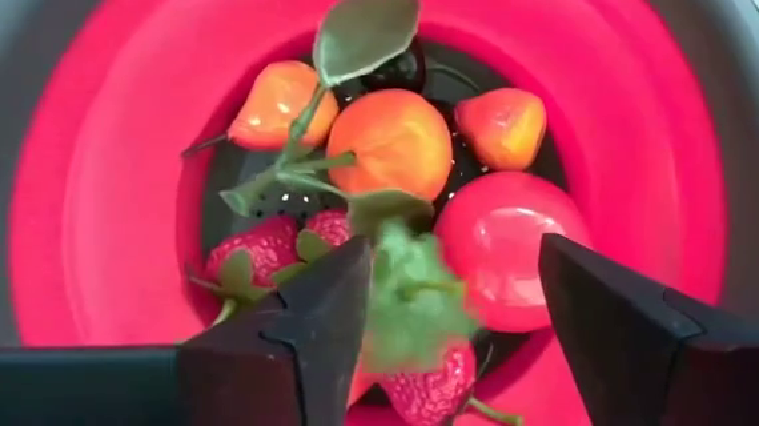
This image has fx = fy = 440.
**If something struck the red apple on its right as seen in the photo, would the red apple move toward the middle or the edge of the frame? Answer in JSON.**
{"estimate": "the middle"}

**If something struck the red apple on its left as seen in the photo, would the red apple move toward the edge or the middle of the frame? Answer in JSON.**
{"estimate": "the edge"}

